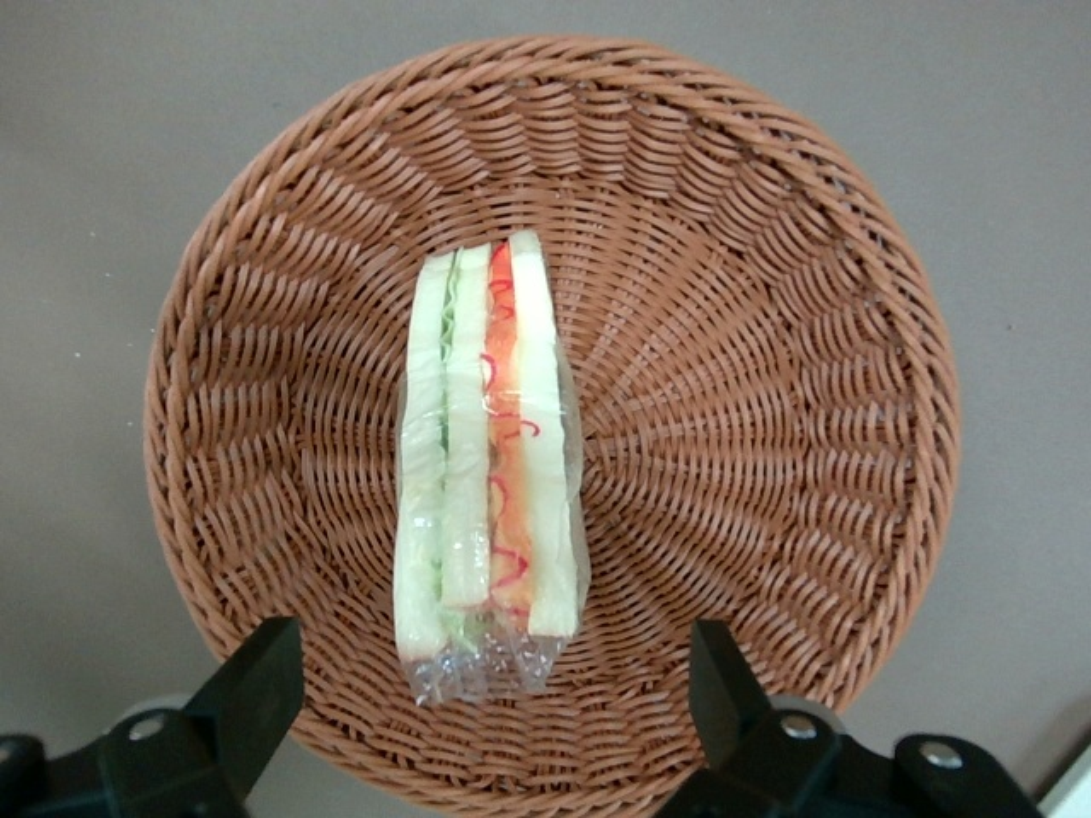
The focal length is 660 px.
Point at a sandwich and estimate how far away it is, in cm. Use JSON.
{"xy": [486, 435], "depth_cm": 19.7}
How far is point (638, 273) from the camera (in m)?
0.266
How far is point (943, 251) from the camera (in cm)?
27.6
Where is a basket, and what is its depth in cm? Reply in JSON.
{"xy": [776, 426], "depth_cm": 27.5}
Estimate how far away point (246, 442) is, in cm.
26.7
